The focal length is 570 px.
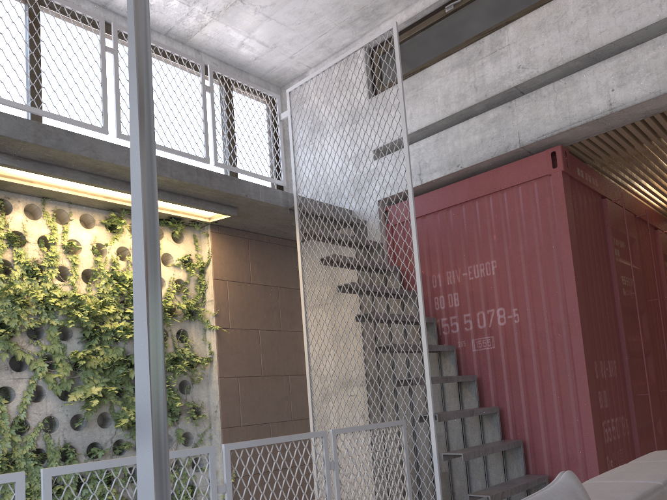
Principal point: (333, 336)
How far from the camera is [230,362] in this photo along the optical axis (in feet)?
19.1

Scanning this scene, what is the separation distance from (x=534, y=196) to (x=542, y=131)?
21.1 inches

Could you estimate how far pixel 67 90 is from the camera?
517 centimetres

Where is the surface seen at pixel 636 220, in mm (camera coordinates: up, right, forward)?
(1304, 3416, 6436)

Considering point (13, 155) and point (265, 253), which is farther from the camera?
point (265, 253)

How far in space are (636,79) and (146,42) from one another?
3.94 m

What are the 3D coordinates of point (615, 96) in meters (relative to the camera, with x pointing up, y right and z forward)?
(1.86, 2.19, 4.43)

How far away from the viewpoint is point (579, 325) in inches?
184

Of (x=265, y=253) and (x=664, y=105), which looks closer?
(x=664, y=105)

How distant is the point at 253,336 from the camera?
6097 mm

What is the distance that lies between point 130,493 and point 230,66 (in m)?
4.80

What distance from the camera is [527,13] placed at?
16.5 feet

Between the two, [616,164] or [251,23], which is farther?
[251,23]

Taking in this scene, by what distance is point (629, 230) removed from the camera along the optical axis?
6.01 m

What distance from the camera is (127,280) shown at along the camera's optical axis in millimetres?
5250

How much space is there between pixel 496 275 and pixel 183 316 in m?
3.05

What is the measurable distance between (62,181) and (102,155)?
0.54 m

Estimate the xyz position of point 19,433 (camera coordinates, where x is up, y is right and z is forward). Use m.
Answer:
(-0.80, -2.55, 4.64)

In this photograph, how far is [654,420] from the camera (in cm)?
582

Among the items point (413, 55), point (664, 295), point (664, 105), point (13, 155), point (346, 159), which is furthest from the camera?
point (664, 295)

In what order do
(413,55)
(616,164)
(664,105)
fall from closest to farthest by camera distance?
(664,105), (616,164), (413,55)

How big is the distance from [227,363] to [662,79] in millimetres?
4418

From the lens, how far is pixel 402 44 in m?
6.01
